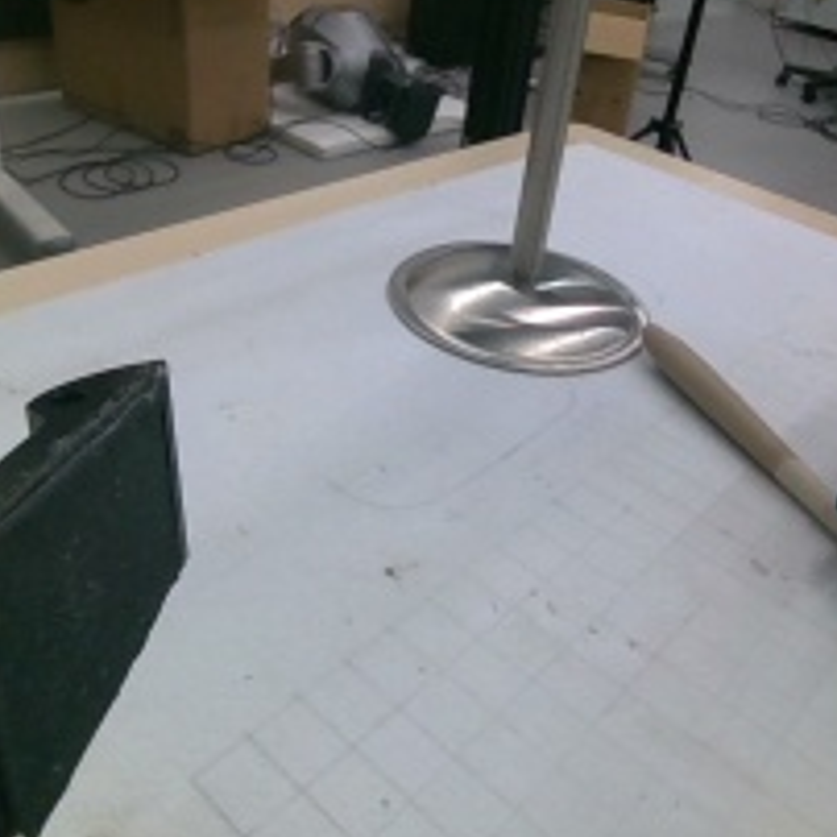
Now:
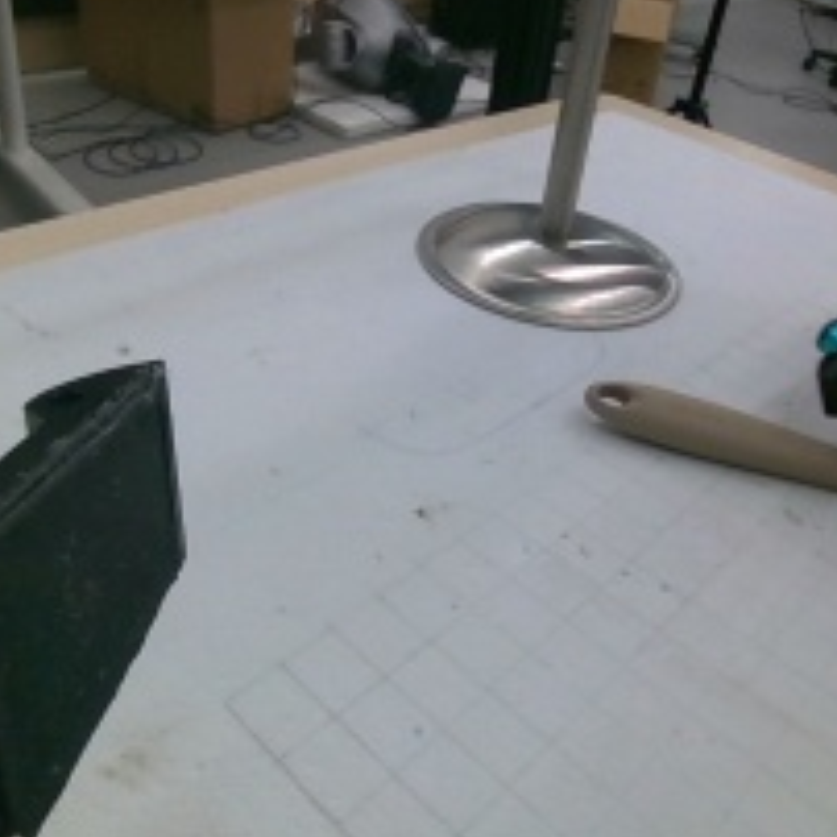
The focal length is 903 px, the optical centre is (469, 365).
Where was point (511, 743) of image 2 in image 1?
[478, 813]
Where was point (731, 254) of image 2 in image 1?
[700, 291]
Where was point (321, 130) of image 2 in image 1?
[298, 151]
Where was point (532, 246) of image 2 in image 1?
[501, 288]
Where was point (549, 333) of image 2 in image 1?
[518, 379]
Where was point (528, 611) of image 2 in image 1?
[495, 673]
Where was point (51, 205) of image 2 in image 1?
[25, 230]
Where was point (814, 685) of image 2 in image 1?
[779, 743]
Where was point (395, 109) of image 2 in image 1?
[373, 130]
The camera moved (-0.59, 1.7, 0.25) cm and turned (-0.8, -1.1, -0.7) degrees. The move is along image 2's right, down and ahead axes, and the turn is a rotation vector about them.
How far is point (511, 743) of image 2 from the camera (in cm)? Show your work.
Same point in image 1: (478, 813)
Lens distortion: small
Corrected for the turn = (478, 813) rotated by (0.8, 1.1, 0.7) degrees = (490, 798)
Parallax in y = 798 − 743 = 55 px
Pixels from centre = 798 − 365 = 433 px
Depth = (focal length × move down − pixels from centre × move ahead) / parallax = (903 × 1.7 − 433 × 0.25) / 55 = (1535.1 − 108.25) / 55 = 1426.85 / 55 = 25.9 cm
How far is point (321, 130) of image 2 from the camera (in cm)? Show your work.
Same point in image 1: (298, 151)
Lens distortion: small
Corrected for the turn = (298, 151) rotated by (0.8, 1.1, 0.7) degrees = (318, 136)
Parallax in y = 136 − 130 = 6 px, too small to triangulate
Estimated depth ≈ 241.9 cm
